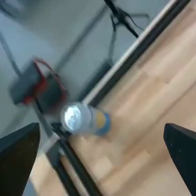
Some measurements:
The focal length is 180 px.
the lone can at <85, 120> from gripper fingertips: 0.243 metres.
